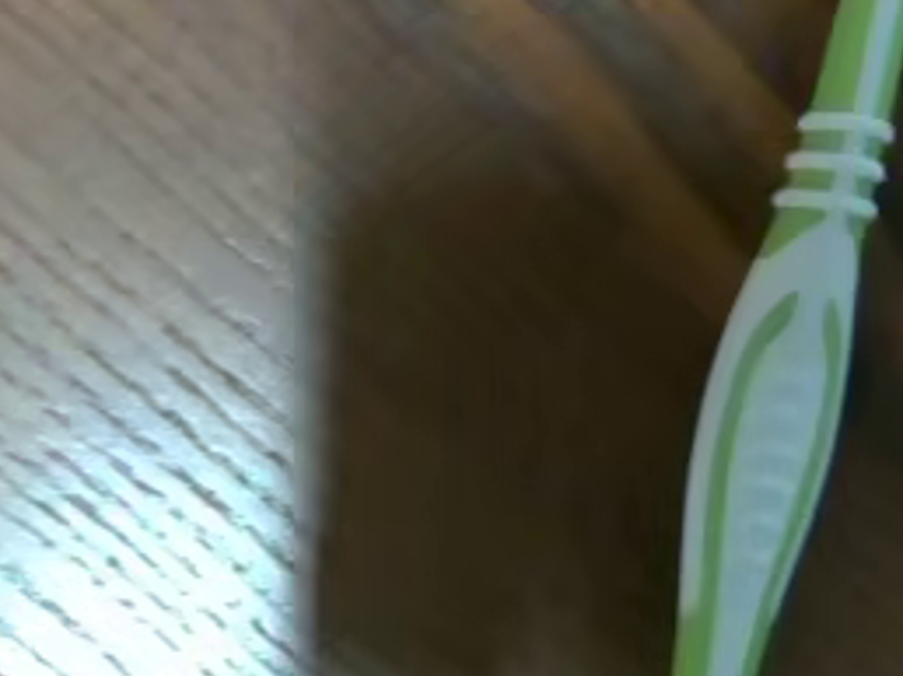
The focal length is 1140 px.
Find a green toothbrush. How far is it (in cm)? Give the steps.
Pixel: (785, 345)
Edges: (706, 405), (832, 434)
Size in pixels = sqrt((832 - 706)^2 + (434 - 405)^2) = 129 px
Actual size: about 1.3 cm
Depth = focal length * actual size / size in pixels = 1140 * 1.3 / 129 = 11.5 cm
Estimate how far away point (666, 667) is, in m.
0.126
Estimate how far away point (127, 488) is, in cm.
12.0
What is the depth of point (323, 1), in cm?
11.1
